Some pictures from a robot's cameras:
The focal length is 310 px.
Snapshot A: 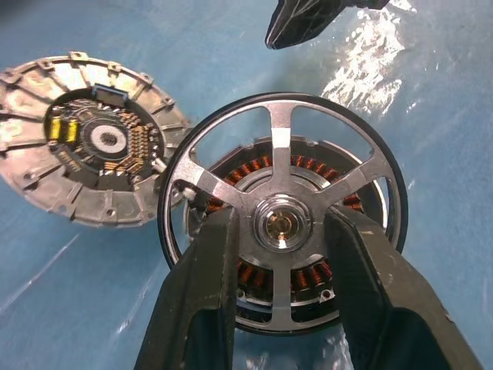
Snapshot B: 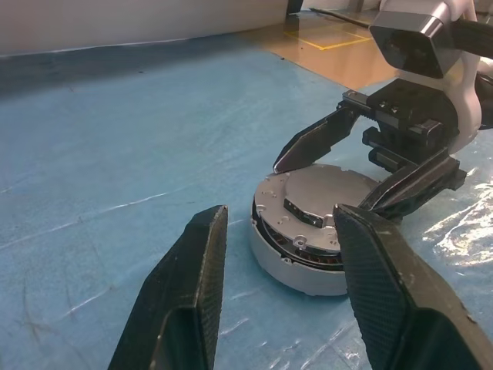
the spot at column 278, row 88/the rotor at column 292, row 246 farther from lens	the spot at column 278, row 88
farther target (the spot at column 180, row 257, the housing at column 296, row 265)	the housing at column 296, row 265
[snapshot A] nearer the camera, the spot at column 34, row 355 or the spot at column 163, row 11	the spot at column 34, row 355
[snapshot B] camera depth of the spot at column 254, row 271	7.8 inches
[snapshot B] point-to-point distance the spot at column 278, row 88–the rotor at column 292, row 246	12.3 inches
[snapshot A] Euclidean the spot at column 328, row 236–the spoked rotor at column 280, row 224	0.6 inches
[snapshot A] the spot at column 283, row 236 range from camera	3.7 inches
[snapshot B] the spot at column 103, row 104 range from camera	14.5 inches
